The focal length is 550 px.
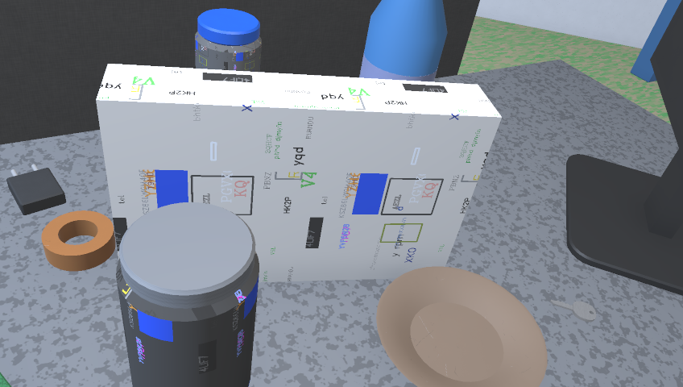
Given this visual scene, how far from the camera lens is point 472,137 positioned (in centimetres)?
43.2

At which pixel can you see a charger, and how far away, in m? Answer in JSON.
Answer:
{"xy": [35, 190], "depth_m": 0.525}

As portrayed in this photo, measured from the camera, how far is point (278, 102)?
15.34 inches

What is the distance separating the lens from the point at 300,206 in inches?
17.63

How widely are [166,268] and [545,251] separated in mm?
425

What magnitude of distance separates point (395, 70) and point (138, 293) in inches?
12.75

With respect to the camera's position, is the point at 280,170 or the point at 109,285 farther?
the point at 109,285

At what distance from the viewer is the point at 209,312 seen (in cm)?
31.1

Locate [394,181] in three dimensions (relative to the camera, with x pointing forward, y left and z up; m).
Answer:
(0.447, -0.043, 0.010)

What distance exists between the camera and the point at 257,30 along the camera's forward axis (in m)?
0.563

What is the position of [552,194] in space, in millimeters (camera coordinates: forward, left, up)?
(677, -259, -1)

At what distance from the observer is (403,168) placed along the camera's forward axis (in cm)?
44.1

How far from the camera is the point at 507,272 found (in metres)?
0.557

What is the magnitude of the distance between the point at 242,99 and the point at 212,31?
193mm

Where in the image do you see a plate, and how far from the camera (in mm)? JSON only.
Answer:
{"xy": [459, 331], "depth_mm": 483}

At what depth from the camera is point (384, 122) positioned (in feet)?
1.343

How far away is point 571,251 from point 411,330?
0.226m

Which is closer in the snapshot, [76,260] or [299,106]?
[299,106]

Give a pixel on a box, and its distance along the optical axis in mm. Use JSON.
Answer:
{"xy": [300, 162], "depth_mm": 419}
